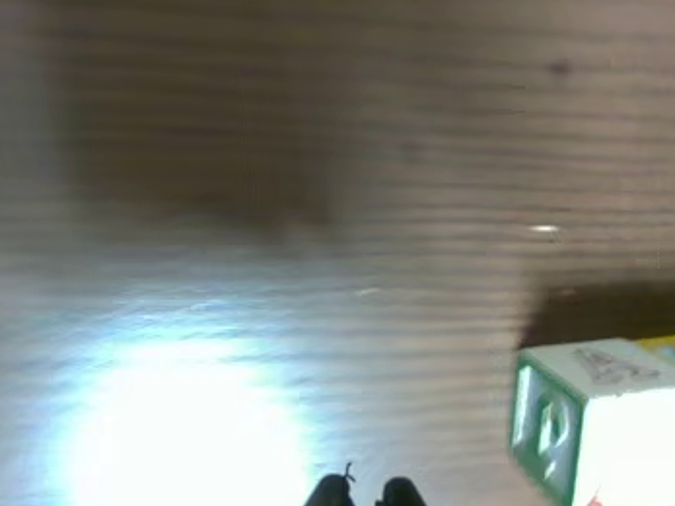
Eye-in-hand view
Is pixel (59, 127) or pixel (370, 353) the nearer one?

Pixel (59, 127) sits closer.

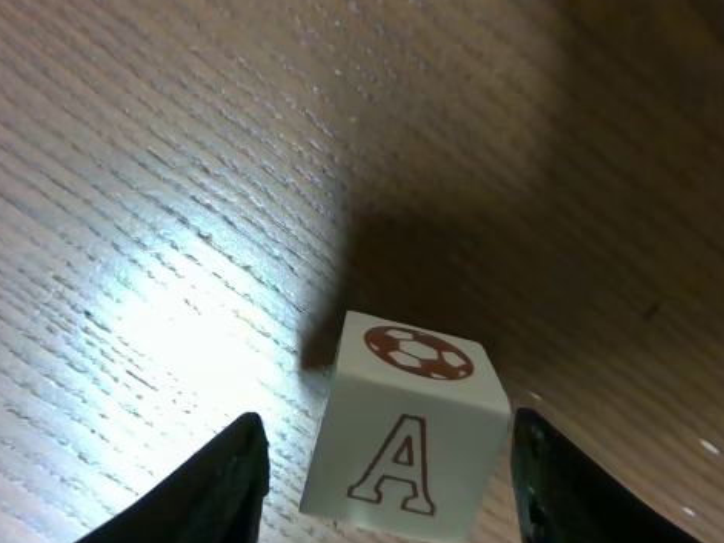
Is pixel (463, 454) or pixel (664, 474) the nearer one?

Pixel (463, 454) sits closer.

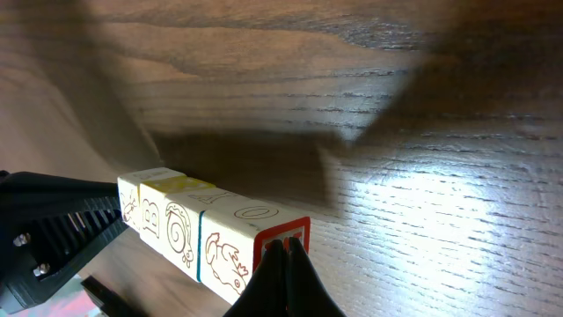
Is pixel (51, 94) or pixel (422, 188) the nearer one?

Pixel (422, 188) sits closer.

